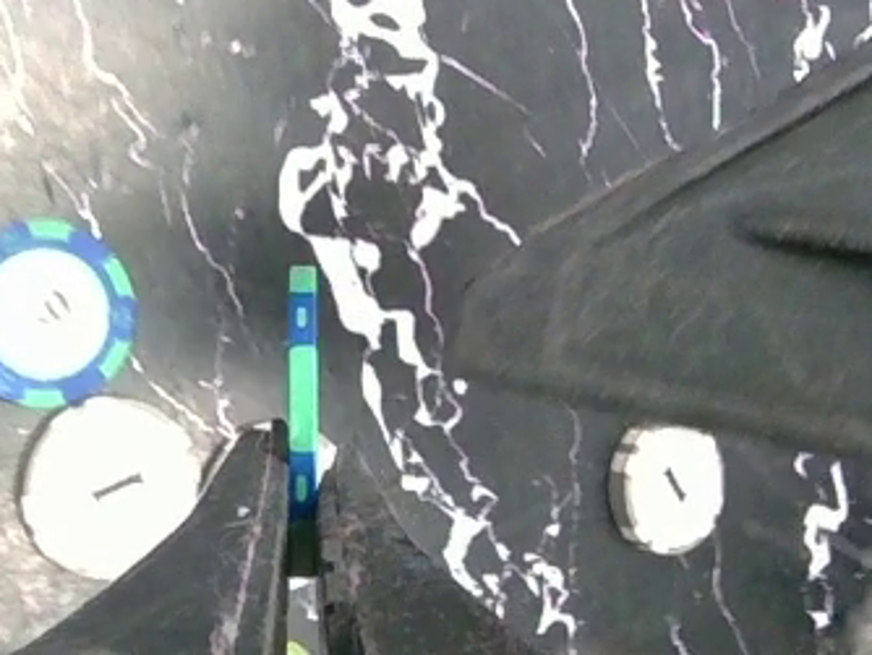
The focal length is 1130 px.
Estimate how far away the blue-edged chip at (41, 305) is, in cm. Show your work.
True span ≈ 4.0 cm
Opposite edges: (41, 220), (41, 408)
Apparent span = 408 - 220 = 188 px
Distance from the camera = focal length · true span / apparent span = 1130 · 4.0 / 188 = 24.0 cm
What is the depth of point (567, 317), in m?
0.134
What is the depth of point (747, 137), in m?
0.129
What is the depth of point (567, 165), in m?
0.316
